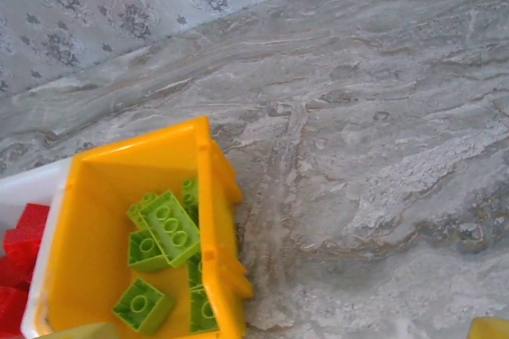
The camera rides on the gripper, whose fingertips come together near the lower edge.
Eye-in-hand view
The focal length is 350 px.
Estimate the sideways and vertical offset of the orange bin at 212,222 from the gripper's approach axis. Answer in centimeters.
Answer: It's 5cm to the left and 3cm down in the gripper's frame.
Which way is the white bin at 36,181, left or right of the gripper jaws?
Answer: Left!
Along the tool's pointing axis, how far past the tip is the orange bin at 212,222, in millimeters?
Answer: Around 129mm to go.
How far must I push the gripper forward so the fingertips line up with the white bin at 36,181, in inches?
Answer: Approximately 8in.
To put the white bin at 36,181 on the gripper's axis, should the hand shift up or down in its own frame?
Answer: In gripper coordinates, pointing straight at the white bin at 36,181 requires the gripper to move down.
